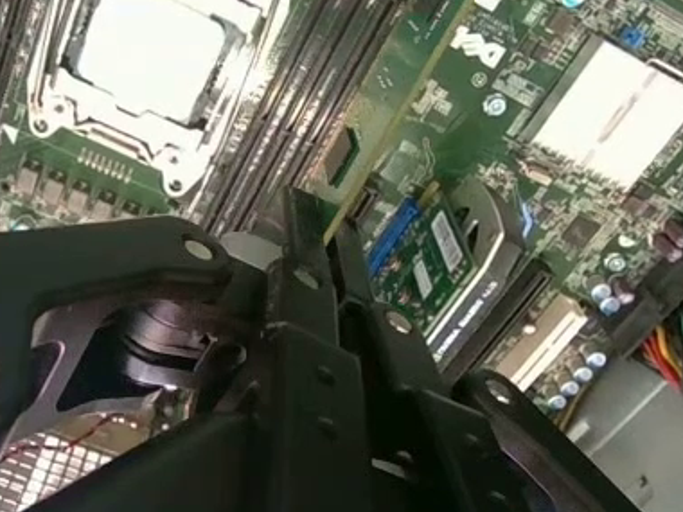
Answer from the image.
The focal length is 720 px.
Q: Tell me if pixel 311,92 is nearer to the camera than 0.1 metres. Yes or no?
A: no
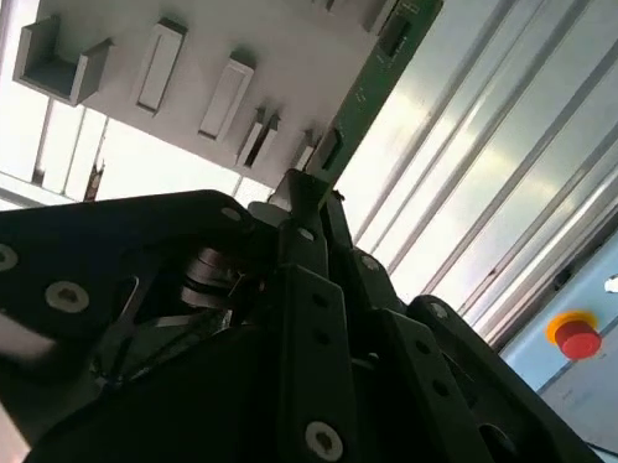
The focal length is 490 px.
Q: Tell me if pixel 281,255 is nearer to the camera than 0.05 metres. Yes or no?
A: no
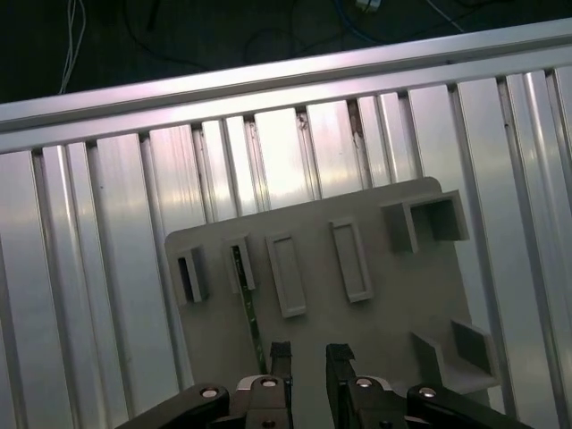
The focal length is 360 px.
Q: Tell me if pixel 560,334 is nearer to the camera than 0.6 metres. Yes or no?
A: yes
